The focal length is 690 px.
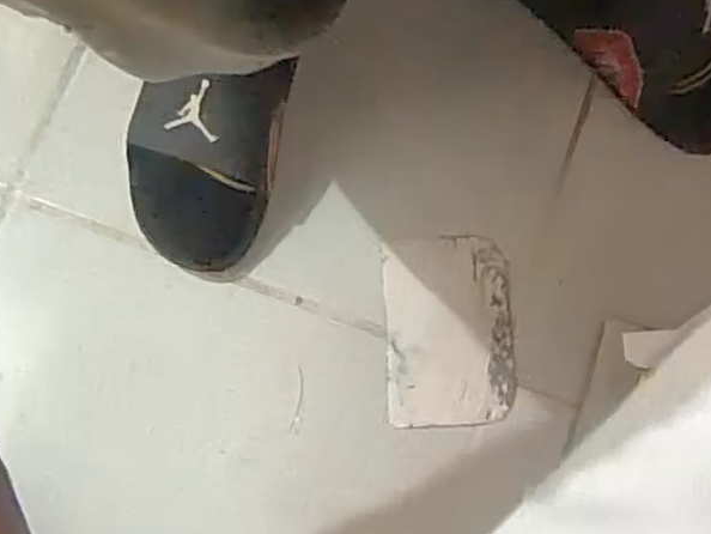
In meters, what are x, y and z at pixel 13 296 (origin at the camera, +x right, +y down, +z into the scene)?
(-0.262, 0.024, 0.525)

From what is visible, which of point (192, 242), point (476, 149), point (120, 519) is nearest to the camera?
point (120, 519)

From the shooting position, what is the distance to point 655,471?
0.28 meters

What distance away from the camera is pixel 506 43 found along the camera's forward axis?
1.912 feet

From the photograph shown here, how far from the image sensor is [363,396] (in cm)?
50.1

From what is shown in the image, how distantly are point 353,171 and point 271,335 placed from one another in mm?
144

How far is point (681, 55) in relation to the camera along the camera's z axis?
1.777 ft

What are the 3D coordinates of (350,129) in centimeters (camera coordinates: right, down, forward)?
(-0.5, -10.4, 56.2)

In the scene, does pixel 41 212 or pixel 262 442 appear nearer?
pixel 262 442

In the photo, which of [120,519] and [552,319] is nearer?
[120,519]

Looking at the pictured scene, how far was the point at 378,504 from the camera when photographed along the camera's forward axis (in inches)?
18.53

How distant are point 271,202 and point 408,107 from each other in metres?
0.14

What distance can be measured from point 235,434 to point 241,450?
0.01 metres

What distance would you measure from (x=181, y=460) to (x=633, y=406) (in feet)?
1.06

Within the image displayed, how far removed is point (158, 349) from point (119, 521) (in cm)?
13.0

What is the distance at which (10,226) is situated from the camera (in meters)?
0.54

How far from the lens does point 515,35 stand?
58.4 cm

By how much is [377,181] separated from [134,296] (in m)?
0.21

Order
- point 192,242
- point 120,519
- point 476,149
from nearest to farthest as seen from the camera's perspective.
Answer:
1. point 120,519
2. point 192,242
3. point 476,149

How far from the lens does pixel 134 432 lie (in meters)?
0.49

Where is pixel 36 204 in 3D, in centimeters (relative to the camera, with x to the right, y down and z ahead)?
(-25.0, -4.7, 54.9)

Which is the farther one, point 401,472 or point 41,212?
point 41,212

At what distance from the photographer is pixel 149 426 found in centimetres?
49.3
